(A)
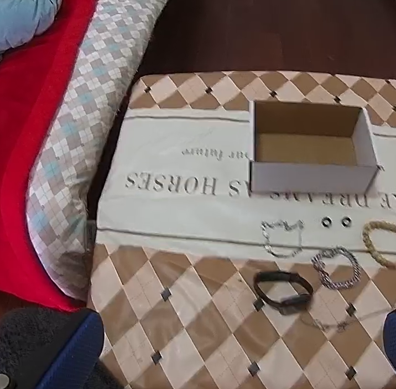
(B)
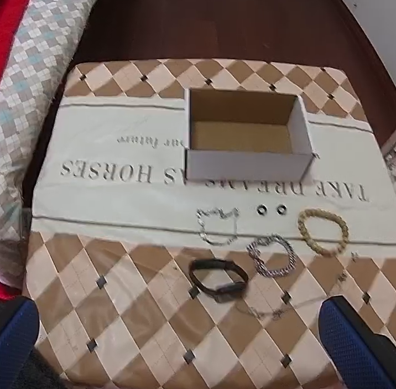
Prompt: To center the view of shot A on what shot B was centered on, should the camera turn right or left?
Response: Right.

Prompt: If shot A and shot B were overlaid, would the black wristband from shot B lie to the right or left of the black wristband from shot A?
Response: Left.

